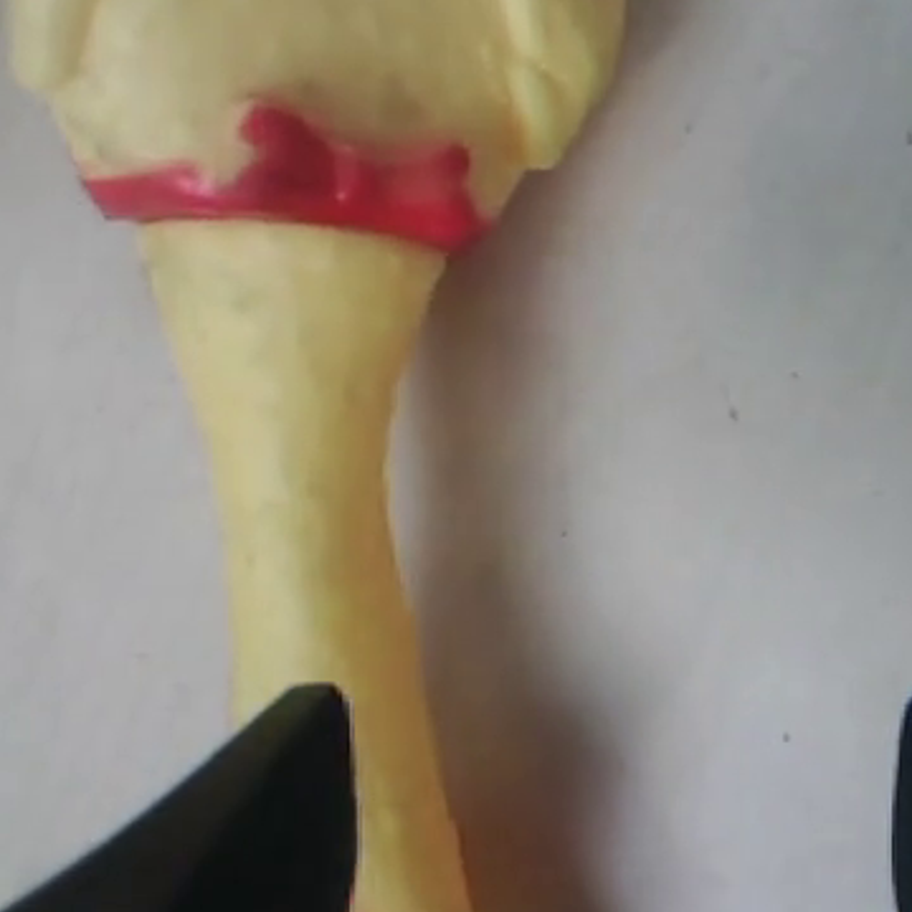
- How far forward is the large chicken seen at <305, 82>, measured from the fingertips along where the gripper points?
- Estimated 4.8 cm.
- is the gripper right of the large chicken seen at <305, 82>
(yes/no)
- Yes.
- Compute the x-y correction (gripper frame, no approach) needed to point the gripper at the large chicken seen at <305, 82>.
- The gripper should go 3.7 cm to the left and 6.0 cm up.
